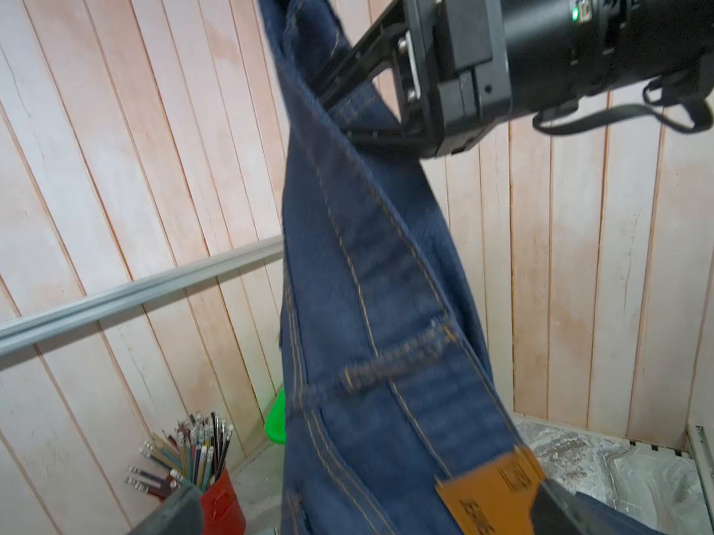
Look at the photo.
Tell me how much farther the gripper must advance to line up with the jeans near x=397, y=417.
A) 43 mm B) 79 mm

B) 79 mm

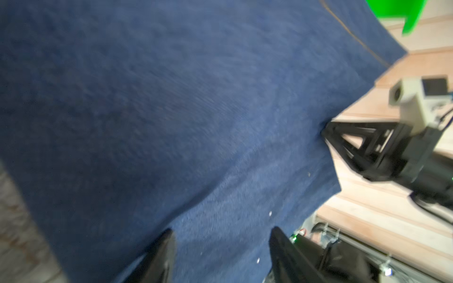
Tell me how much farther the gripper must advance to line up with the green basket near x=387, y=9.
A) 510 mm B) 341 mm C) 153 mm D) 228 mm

C) 153 mm

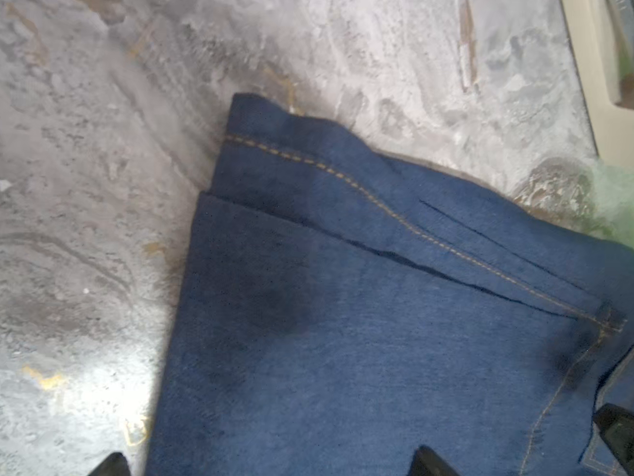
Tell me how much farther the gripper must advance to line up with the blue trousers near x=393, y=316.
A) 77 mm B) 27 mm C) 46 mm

A) 77 mm

